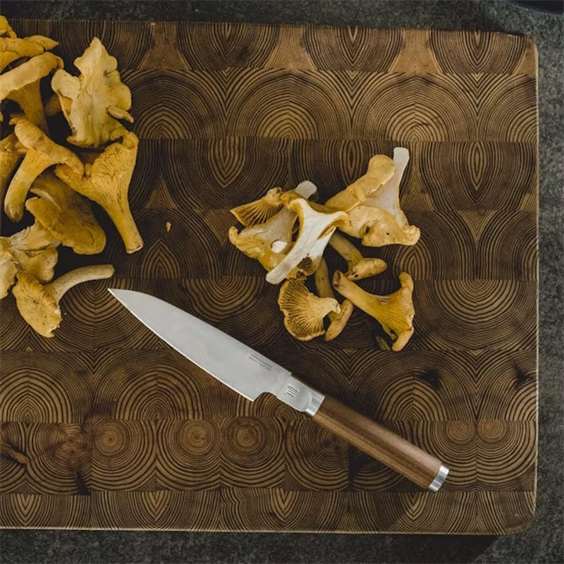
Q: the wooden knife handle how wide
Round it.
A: 2 centimeters
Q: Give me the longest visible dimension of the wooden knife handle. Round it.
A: 9 centimeters
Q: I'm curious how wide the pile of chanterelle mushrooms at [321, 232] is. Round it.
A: 12 centimeters
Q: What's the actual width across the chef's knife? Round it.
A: 3 centimeters
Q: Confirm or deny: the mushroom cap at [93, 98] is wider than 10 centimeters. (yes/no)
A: No
